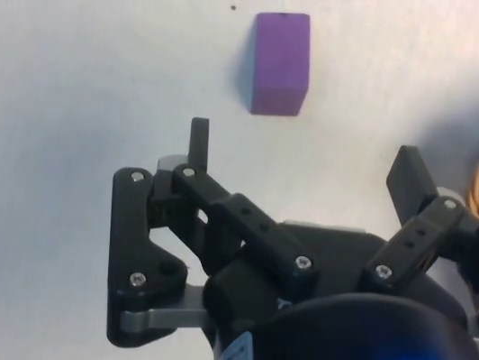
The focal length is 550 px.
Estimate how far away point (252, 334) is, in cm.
12.0
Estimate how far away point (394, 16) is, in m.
0.303
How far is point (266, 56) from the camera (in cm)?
29.5
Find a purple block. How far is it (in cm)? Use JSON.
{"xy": [284, 33], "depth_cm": 29.7}
